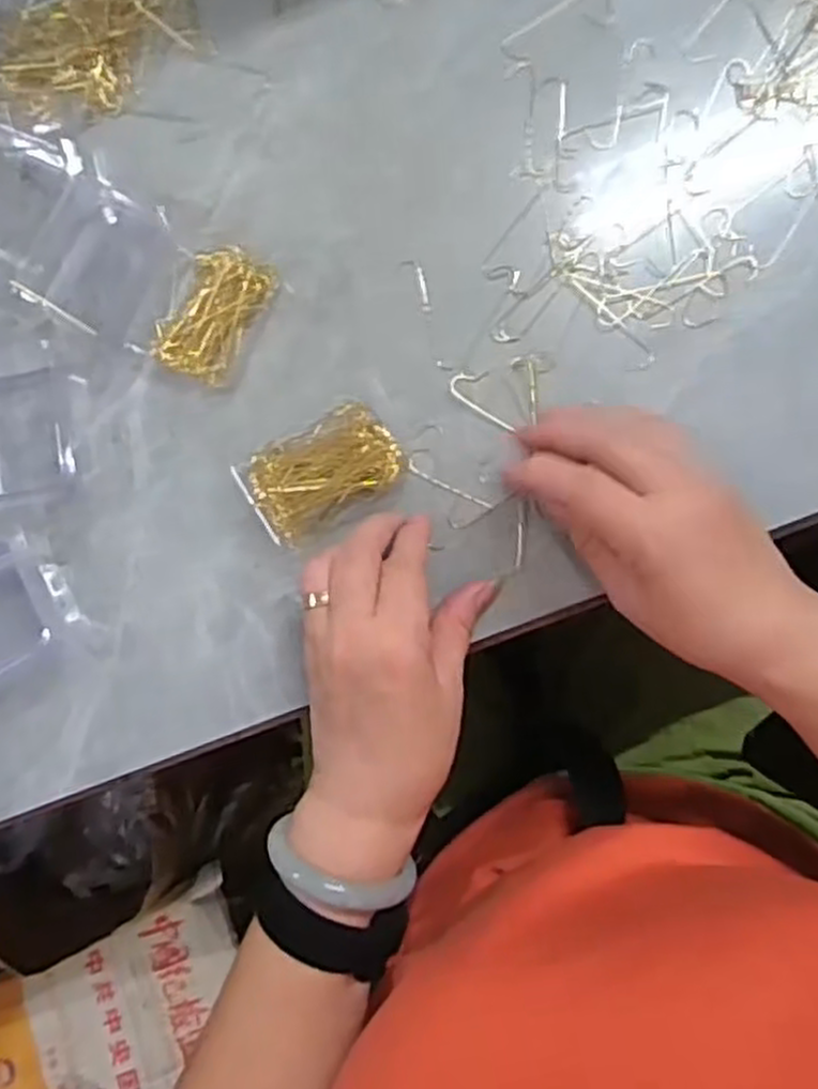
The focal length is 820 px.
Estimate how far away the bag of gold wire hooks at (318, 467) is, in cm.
40.2
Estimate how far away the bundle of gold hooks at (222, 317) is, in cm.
42.5
